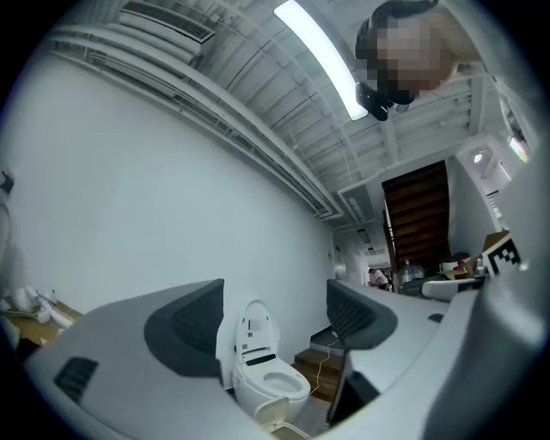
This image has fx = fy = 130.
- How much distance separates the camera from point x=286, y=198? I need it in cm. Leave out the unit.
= 199
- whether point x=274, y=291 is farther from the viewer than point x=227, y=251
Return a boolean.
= true
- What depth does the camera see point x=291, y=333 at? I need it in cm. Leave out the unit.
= 127
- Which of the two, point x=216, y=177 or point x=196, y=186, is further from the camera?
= point x=216, y=177
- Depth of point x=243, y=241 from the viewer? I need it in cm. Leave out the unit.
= 122
